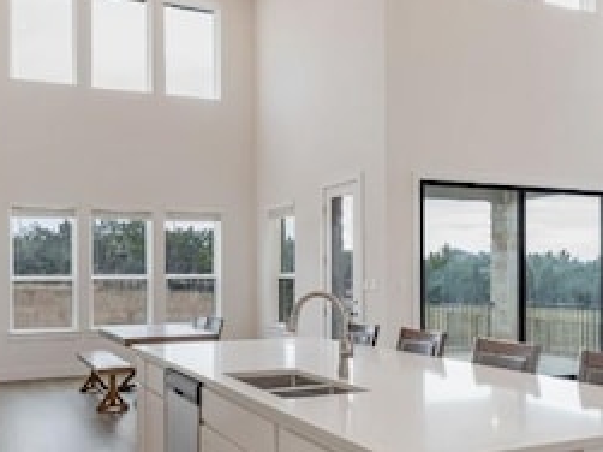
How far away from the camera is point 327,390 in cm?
275

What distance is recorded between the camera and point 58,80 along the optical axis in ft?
28.2

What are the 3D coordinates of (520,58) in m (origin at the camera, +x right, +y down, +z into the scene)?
(2.35, -1.79, 7.66)

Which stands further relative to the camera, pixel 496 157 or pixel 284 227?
pixel 284 227

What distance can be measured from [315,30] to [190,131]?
7.40 feet

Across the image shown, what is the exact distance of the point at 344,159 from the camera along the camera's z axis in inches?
293

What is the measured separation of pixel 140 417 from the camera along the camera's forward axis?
13.6ft

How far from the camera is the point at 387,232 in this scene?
6.71m

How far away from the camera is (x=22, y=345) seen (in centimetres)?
810

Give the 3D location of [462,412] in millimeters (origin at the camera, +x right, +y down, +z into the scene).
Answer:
(515, 605, 2194)

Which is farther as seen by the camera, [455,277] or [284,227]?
[284,227]

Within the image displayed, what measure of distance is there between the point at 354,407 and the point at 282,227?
6.70 metres

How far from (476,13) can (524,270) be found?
2.80 m

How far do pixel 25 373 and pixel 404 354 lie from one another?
19.6 ft

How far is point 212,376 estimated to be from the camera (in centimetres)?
295

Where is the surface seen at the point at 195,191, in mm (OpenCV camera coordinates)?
(-1440, -448, 9185)

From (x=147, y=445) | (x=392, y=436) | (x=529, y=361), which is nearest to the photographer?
(x=392, y=436)

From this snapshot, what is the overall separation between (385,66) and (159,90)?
3.55 m

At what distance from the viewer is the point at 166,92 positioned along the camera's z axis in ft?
30.1

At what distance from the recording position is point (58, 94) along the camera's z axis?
851 cm

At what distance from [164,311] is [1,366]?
82.6 inches

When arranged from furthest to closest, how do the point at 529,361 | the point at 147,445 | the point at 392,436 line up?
the point at 147,445, the point at 529,361, the point at 392,436
